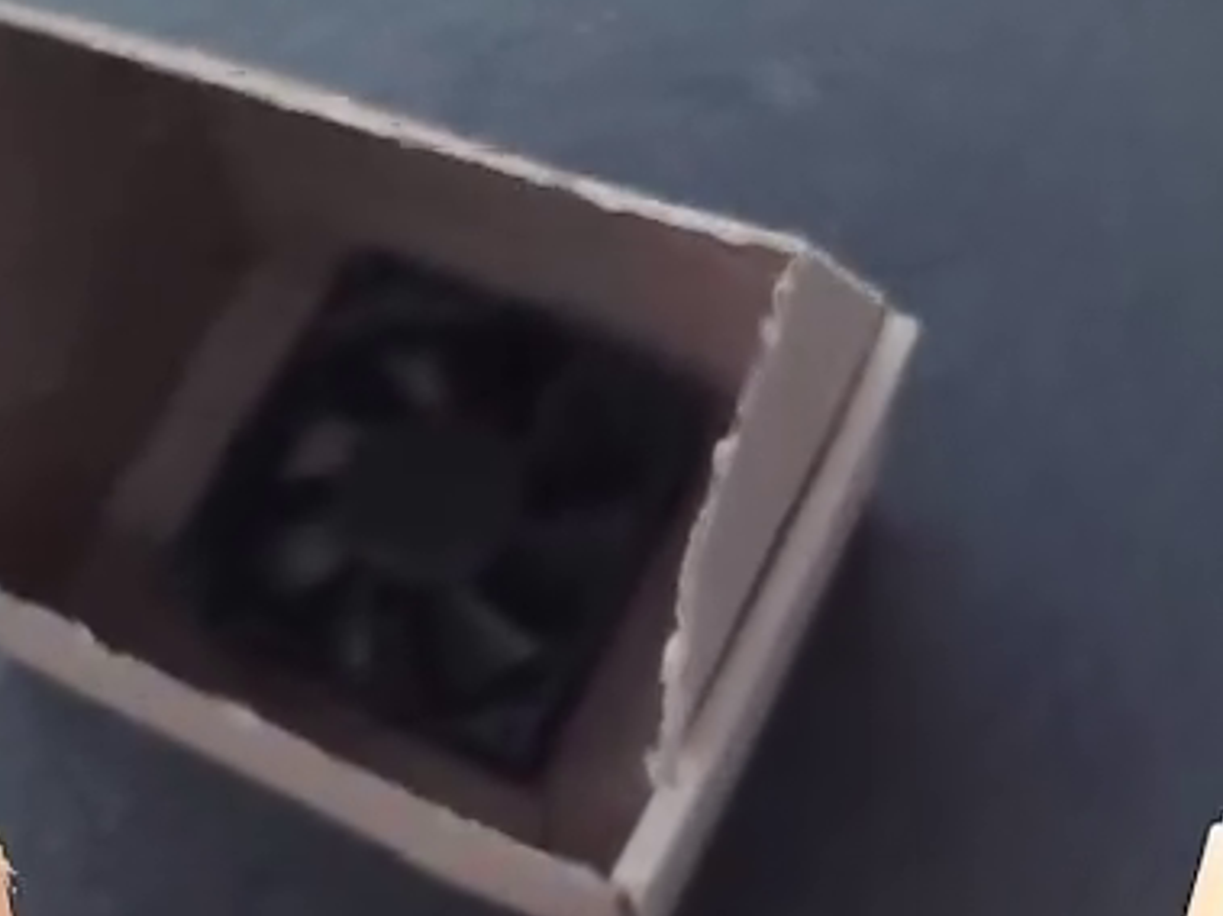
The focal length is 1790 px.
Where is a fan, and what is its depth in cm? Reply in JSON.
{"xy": [430, 520], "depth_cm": 38.8}
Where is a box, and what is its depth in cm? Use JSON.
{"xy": [98, 224], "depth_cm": 36.5}
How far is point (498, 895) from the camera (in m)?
0.376
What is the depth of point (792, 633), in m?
0.369
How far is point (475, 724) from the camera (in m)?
0.380
